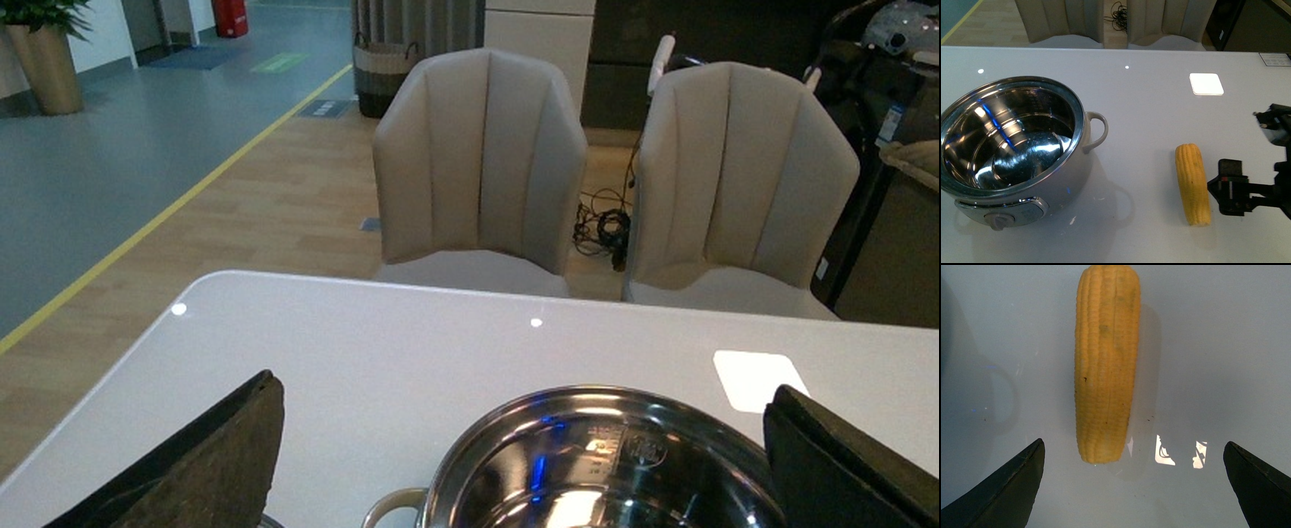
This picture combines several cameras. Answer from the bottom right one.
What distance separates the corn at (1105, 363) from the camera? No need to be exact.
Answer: ~15 cm
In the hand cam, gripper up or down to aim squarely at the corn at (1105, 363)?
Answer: up
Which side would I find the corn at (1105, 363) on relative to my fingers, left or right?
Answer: left
